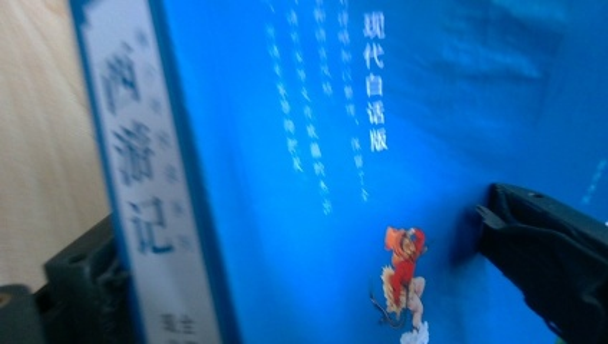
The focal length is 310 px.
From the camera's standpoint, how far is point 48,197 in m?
0.099

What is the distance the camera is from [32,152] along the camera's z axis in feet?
0.332

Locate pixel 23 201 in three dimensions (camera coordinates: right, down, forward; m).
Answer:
(-0.085, 0.009, 0.095)

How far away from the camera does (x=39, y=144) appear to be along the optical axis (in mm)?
104

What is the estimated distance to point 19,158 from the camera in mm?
98

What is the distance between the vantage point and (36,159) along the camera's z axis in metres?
0.101

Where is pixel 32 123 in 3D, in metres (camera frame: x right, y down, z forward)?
(-0.092, -0.016, 0.105)

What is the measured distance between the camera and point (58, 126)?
0.109 metres

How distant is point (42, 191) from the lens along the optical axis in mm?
99

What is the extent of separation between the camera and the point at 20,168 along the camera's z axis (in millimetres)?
97

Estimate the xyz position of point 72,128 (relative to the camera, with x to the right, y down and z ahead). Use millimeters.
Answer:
(-84, -16, 112)

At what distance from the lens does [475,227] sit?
0.282ft
